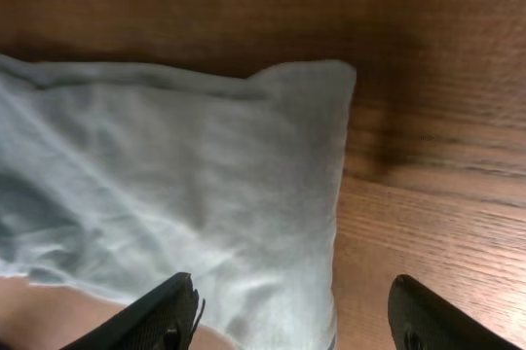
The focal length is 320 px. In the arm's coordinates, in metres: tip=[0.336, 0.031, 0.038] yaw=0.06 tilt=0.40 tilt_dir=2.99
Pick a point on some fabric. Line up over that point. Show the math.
Fabric: at (165, 203)
Spot straight below the gripper: (335, 217)
Error right in the image ≈ -0.076 m
Error up in the image ≈ 0.002 m
Image right, in the arm's axes = (cos(yaw), sin(yaw)) = (cos(0.06), sin(0.06)) = (0.998, 0.060)
Image up, in the arm's axes = (-sin(yaw), cos(yaw)) = (-0.060, 0.998)
Move = error right × image right + error up × image up = -0.076 × (0.998, 0.060) + 0.002 × (-0.060, 0.998) = (-0.076, -0.003) m
Target = tip + move = (0.336, 0.031) + (-0.076, -0.003) = (0.260, 0.028) m
Length of the move = √((-0.076)² + (-0.003)²) = 0.076 m
Lined up before the move (within 0.02 m)? 0.076 ≥ 0.02, so no
